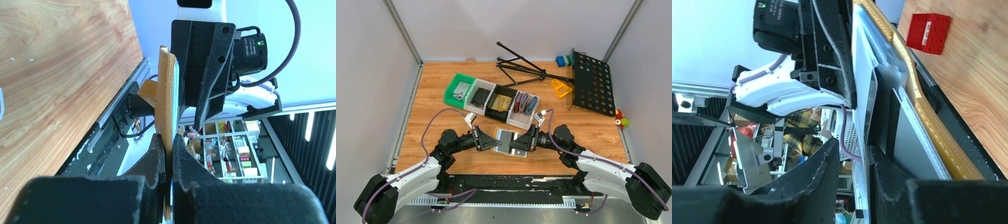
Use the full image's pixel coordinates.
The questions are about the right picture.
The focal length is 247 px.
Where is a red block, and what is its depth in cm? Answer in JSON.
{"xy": [929, 33], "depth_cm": 40.4}
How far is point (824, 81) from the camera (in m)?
0.236
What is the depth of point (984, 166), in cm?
29.6
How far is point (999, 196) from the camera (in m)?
0.033
